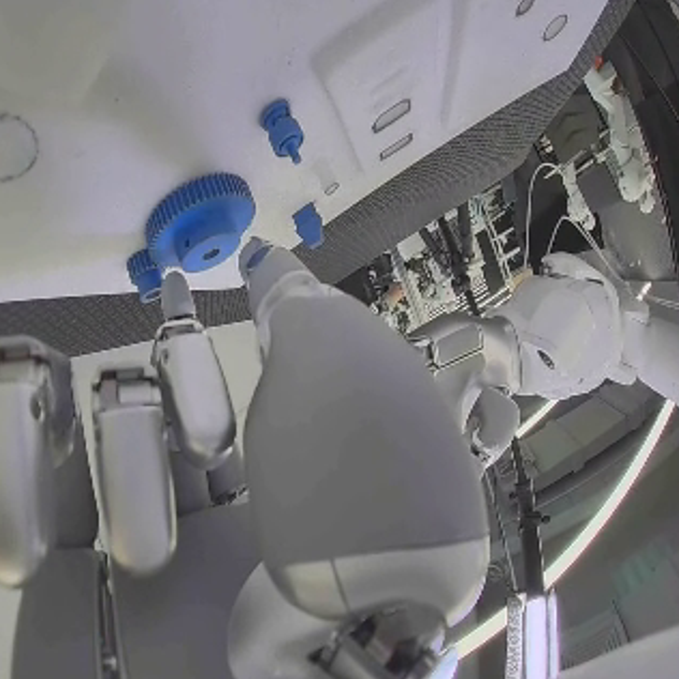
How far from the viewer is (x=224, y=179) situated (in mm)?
123

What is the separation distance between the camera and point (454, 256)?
0.754 m

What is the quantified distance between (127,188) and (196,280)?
0.442ft

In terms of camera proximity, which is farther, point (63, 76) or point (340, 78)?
point (340, 78)

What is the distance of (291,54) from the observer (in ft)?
0.278

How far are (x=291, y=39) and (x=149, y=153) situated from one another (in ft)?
0.204

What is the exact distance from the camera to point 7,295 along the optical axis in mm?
82

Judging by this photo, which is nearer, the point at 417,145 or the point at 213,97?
the point at 213,97

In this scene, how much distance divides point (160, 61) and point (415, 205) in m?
0.397

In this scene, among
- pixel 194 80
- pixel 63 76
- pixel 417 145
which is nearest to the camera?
pixel 63 76

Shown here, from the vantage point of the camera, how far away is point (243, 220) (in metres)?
0.149

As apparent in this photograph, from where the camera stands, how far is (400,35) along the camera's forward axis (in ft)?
0.309

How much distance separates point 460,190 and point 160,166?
1.619ft

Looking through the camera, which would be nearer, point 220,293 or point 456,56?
point 456,56

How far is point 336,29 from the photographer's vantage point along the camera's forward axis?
8.3 cm

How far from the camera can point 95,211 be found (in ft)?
0.287

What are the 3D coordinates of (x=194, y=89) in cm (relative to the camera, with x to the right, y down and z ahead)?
(-4.4, -6.7, 7.4)

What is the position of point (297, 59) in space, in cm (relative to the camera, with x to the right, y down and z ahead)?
(-1.0, -8.3, 8.8)

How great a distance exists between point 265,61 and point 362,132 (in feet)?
0.256

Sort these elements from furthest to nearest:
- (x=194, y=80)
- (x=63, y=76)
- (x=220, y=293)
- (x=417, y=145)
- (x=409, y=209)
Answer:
(x=409, y=209), (x=220, y=293), (x=417, y=145), (x=194, y=80), (x=63, y=76)

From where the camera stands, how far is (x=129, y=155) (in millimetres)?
78

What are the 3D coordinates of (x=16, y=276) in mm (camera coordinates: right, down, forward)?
(-148, -24, 77)

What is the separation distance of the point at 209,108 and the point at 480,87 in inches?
7.09
